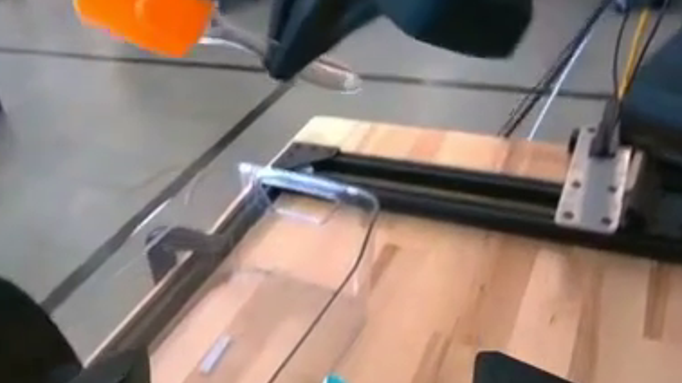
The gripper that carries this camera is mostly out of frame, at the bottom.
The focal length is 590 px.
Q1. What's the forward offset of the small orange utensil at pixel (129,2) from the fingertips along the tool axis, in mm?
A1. 179

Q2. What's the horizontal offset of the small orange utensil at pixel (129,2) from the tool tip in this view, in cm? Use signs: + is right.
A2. -7

